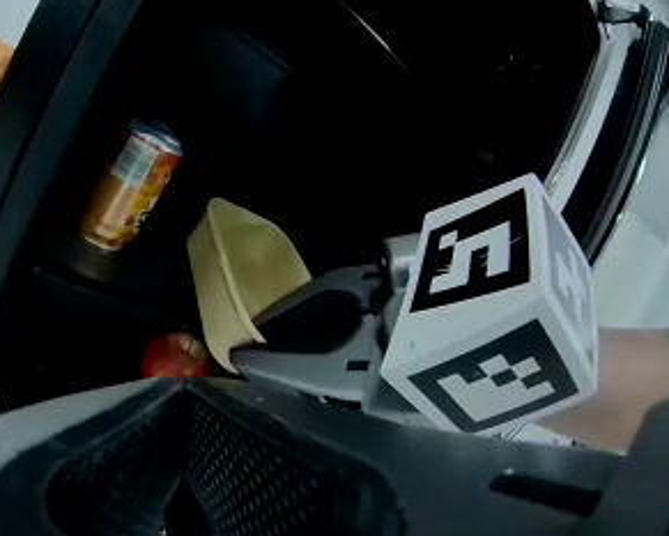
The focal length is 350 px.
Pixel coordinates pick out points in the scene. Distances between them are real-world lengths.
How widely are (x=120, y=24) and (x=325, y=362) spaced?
18.9 centimetres

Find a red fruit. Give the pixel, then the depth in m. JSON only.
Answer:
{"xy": [173, 357], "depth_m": 0.340}

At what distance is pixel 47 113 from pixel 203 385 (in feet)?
0.363

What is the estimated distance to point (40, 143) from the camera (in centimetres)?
8.7

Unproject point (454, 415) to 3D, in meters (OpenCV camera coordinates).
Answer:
(0.052, 0.060, 0.152)

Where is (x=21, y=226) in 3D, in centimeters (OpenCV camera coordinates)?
(-11.9, -1.2, 9.7)

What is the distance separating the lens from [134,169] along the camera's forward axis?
0.230 m

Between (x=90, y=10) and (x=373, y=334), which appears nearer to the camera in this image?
(x=90, y=10)

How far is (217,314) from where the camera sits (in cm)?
25.2

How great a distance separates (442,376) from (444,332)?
0.057 ft

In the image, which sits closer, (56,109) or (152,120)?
(56,109)

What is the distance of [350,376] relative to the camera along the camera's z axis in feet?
0.625

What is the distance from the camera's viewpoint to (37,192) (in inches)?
3.73

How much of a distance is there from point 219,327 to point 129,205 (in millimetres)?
125

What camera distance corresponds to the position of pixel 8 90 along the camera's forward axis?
0.072 metres

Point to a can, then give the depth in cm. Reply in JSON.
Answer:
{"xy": [134, 187], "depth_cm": 23.7}

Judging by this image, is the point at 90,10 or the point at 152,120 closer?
the point at 90,10

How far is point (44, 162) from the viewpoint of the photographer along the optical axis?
0.091 m

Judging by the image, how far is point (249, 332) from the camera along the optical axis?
23.4cm
